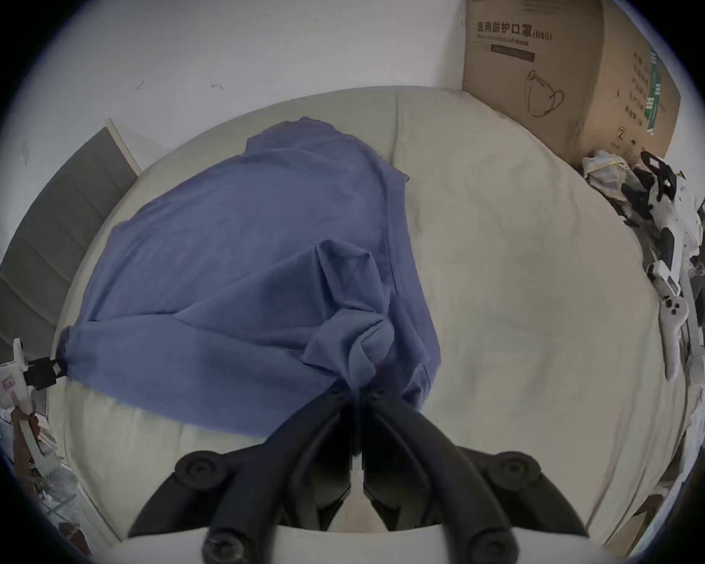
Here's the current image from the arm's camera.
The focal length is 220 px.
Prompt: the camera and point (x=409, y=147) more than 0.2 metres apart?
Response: yes

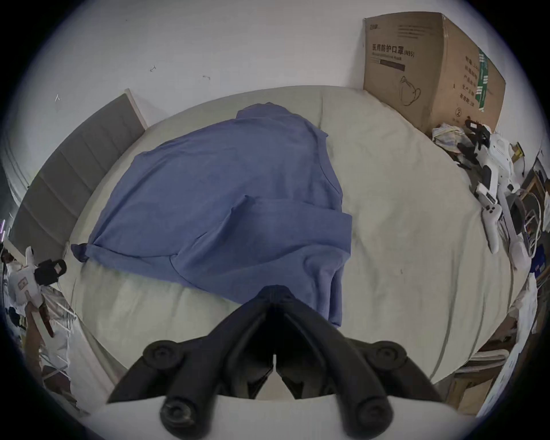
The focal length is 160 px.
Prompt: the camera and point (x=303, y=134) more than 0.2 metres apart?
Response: yes

